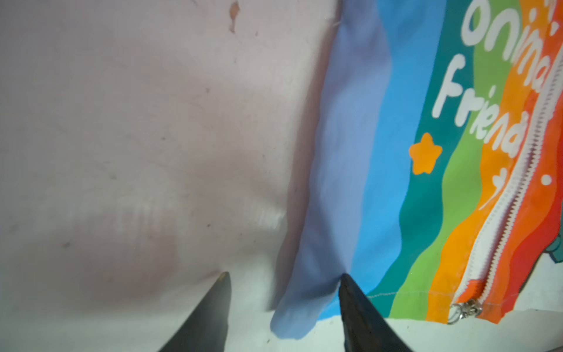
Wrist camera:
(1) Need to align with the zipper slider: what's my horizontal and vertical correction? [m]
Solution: 0.166 right; 0.094 down
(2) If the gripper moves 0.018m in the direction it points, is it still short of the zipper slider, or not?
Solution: Yes
